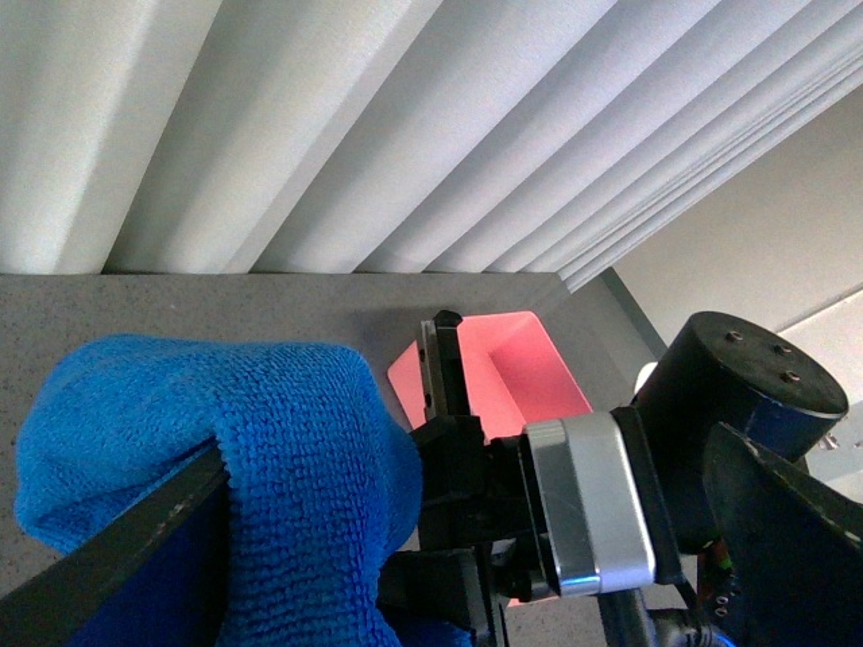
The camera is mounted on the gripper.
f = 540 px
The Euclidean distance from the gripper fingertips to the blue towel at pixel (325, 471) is 29 mm.
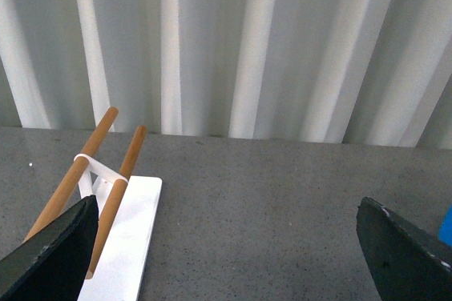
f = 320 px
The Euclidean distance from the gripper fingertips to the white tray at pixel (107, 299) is 321 mm.
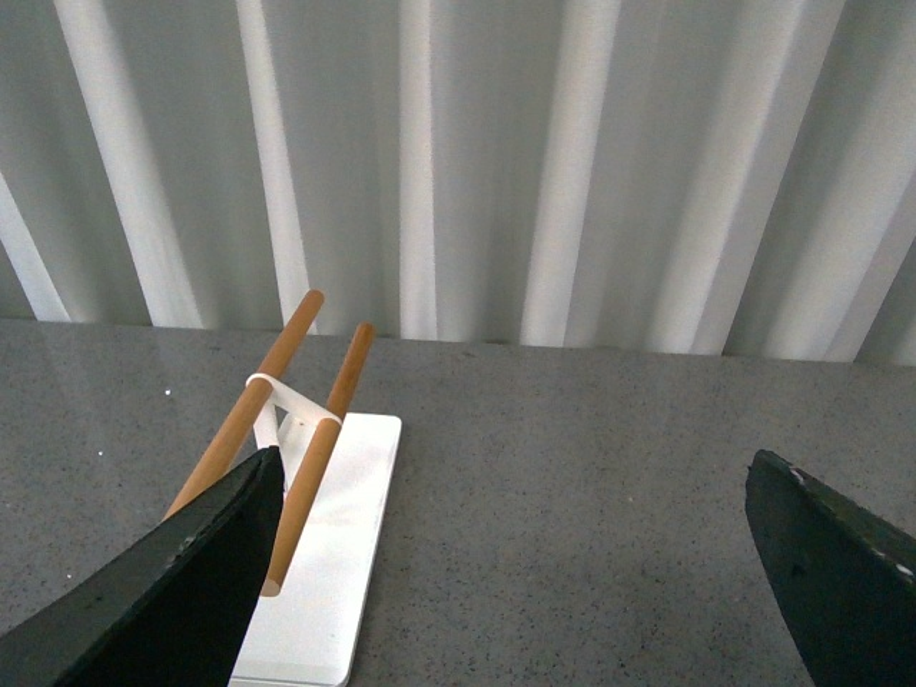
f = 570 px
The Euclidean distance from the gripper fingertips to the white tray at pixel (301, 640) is 321 mm.
